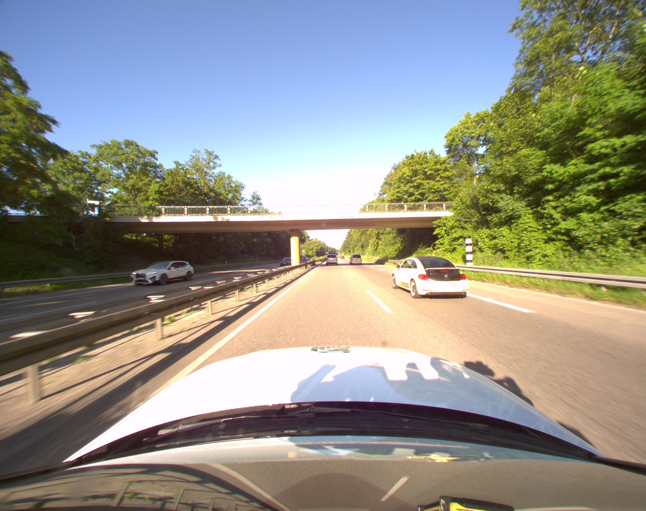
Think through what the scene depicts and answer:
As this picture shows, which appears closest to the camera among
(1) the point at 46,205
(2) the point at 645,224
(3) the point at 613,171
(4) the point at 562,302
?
(4) the point at 562,302

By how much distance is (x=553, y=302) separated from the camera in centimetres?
741

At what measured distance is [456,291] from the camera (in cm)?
693

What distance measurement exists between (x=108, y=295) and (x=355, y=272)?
16716 millimetres

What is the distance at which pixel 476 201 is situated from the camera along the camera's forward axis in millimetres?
19569

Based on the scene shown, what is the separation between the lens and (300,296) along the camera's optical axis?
905cm

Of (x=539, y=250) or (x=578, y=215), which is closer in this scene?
(x=578, y=215)

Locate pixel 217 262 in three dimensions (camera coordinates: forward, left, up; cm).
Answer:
(4286, 1941, -151)

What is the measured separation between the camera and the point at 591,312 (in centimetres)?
615

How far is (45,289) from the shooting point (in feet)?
46.3

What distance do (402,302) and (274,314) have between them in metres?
4.02

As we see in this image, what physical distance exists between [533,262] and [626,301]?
7.06 meters

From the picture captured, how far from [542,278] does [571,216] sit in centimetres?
467

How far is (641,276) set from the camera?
762cm

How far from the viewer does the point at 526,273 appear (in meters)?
10.5

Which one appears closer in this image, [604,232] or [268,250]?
[604,232]

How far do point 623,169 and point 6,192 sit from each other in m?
26.6

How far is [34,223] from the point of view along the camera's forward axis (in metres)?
17.7

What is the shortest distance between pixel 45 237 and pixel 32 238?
15.8 feet

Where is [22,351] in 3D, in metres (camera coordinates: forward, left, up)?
(2.45, 3.10, -0.98)

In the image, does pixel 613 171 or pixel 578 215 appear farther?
pixel 578 215

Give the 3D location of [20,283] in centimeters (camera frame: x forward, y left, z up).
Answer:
(1315, 1670, -158)

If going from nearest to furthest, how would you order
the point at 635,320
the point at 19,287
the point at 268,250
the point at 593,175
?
the point at 635,320 → the point at 593,175 → the point at 19,287 → the point at 268,250
